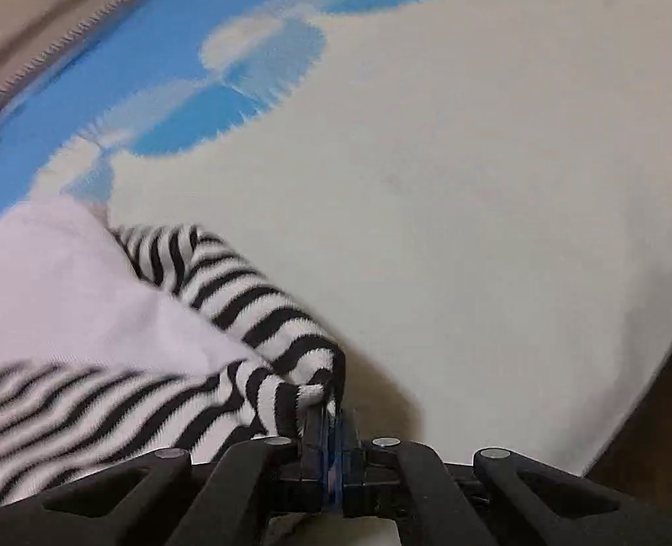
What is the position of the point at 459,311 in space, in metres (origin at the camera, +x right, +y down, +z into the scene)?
(0.062, 0.019, 0.244)

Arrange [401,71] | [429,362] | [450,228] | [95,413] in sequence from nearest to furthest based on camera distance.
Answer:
[95,413], [429,362], [450,228], [401,71]

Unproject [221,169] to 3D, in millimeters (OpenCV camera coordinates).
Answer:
(-98, -89, 411)

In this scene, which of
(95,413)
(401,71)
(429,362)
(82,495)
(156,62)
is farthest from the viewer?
(156,62)

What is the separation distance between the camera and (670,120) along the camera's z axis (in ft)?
0.902

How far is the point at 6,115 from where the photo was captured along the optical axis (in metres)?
0.937

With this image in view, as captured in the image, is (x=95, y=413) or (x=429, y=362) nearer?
(x=95, y=413)

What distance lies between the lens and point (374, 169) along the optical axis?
0.337m

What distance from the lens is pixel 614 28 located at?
35.9 cm

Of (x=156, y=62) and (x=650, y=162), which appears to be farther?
(x=156, y=62)

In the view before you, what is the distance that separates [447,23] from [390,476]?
0.474 meters

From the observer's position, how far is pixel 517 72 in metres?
0.357

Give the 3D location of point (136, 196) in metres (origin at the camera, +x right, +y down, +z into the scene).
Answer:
(-0.189, -0.075, 0.442)

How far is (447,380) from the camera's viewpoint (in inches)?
8.78

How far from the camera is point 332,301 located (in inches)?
10.88

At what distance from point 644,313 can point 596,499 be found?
0.574ft

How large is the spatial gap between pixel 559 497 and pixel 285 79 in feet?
1.574

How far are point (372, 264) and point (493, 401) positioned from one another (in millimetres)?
109

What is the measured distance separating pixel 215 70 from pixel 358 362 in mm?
465

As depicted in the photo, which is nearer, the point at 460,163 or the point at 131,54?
the point at 460,163

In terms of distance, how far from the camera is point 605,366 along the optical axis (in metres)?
0.199

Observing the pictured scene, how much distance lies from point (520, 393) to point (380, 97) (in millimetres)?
280

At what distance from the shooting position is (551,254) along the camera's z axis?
0.246m
